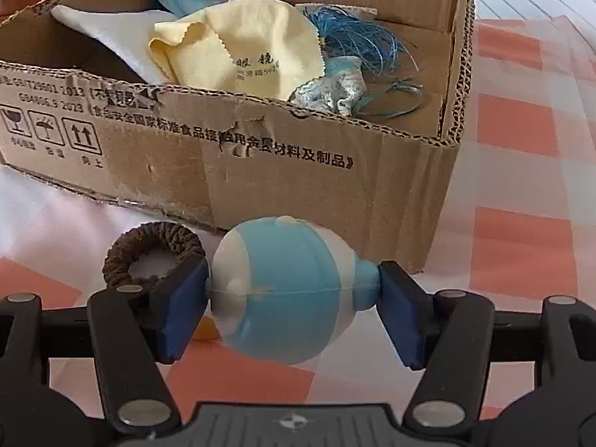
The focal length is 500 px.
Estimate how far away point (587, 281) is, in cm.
20.6
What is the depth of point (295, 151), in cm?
18.2
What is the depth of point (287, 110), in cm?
17.2
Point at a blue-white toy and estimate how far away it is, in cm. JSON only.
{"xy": [286, 286], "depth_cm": 12.5}
